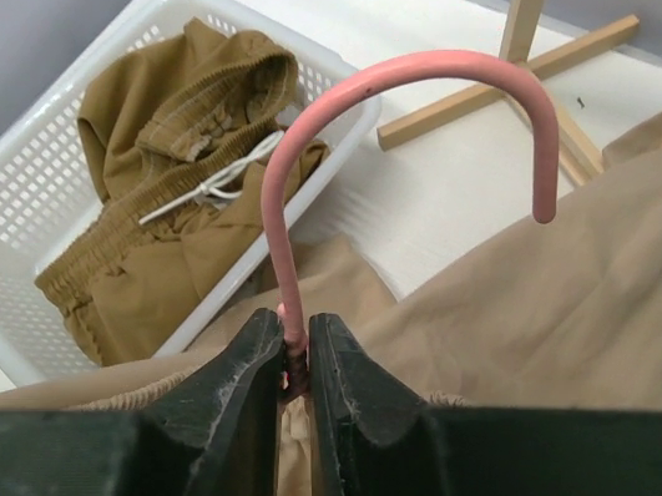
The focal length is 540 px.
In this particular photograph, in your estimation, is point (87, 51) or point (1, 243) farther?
point (87, 51)

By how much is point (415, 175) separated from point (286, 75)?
0.154 m

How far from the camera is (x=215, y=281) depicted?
1.290 ft

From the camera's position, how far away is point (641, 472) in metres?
0.032

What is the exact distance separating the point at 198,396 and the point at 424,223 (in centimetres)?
42.4

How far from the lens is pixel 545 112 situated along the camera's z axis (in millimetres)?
95

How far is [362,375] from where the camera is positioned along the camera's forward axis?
0.313 ft

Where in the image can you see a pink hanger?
(405, 80)

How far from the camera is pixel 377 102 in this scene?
42.5 cm

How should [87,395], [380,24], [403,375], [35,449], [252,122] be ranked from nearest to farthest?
[35,449] < [87,395] < [403,375] < [252,122] < [380,24]

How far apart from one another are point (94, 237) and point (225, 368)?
374mm

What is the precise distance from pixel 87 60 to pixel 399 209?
32.1cm

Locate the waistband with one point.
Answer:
(142, 394)

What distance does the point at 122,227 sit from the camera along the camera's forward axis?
1.395ft

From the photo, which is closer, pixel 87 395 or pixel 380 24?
pixel 87 395

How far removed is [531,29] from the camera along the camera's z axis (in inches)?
18.20

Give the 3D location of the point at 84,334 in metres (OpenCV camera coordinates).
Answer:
(-0.201, 0.071, 0.426)

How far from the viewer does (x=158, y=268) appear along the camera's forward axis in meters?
0.406

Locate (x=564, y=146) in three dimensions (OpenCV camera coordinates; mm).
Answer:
(202, -88, 479)
